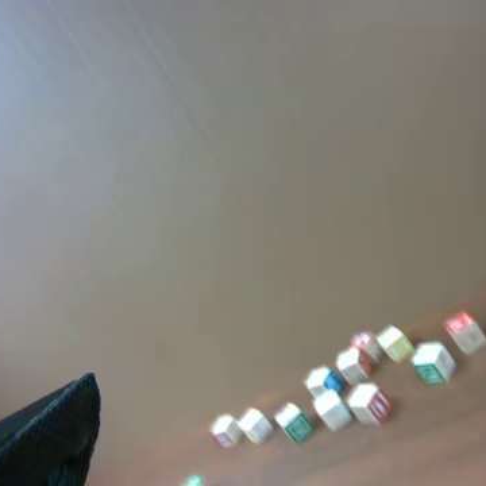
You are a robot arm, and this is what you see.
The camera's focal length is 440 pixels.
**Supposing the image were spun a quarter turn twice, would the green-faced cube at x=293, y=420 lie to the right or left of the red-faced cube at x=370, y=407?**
right

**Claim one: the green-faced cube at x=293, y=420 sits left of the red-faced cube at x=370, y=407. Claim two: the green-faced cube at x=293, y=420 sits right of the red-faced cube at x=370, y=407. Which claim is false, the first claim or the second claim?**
the second claim

